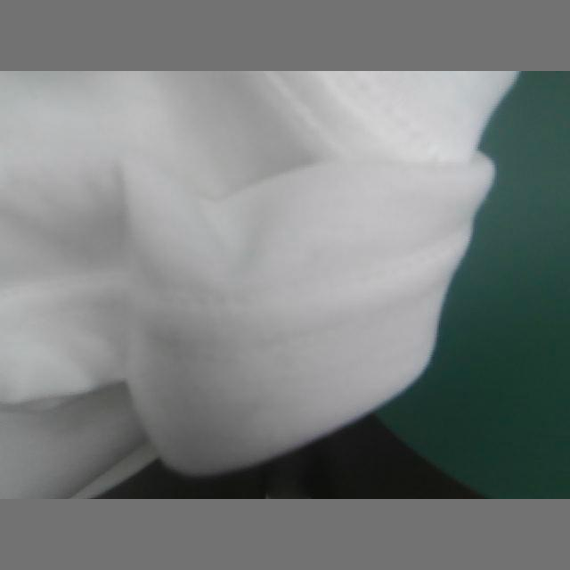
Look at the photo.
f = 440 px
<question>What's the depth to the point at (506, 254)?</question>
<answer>5.4 in</answer>
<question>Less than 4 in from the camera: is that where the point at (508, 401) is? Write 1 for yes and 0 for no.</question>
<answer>0</answer>
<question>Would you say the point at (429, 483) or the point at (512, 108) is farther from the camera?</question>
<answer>The point at (512, 108)</answer>
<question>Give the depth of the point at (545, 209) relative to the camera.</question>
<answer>5.3 in</answer>
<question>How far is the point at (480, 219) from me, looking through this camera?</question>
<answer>5.2 in</answer>
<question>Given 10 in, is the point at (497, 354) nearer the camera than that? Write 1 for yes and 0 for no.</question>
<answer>1</answer>
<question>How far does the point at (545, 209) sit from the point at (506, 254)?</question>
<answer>0.7 in</answer>
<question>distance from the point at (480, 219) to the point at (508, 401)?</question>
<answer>2.7 in</answer>
